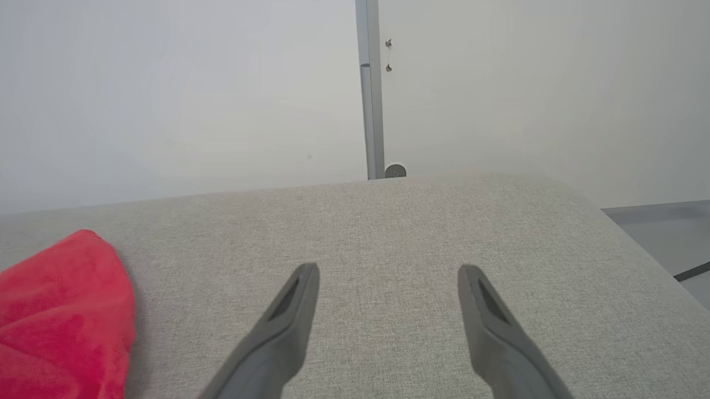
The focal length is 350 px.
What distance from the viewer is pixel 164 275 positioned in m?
0.305

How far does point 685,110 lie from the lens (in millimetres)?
675

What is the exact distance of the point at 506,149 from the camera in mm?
722

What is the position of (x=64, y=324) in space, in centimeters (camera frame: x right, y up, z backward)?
(-18.5, -8.0, -23.4)

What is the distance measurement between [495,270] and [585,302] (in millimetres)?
71

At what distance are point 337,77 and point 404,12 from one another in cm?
15.3

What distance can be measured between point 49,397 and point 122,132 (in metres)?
0.495

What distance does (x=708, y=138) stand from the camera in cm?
71.2

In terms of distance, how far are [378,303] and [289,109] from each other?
0.412 m

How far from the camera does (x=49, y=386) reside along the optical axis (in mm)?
205

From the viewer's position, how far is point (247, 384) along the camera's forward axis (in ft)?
0.237

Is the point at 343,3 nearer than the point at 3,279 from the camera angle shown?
No

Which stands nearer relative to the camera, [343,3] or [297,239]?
[297,239]

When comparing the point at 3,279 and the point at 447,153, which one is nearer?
the point at 3,279

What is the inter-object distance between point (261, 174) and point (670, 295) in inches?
23.08

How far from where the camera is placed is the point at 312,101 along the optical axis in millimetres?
585

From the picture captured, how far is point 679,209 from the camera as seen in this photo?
37.02 inches

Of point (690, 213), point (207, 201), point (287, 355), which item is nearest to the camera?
point (287, 355)

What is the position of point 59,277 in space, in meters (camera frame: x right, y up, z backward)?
(-0.230, -0.061, -0.288)

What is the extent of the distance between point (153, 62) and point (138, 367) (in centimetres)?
46.1

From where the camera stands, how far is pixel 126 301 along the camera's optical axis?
265 millimetres

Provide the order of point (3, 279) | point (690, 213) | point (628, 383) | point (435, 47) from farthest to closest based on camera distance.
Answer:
point (690, 213), point (435, 47), point (3, 279), point (628, 383)

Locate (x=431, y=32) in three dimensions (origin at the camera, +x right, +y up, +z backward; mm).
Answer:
(129, 279, -596)
